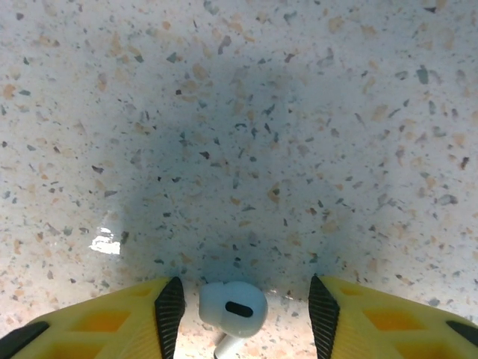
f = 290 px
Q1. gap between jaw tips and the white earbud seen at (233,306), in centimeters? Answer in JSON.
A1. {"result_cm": 0.9}

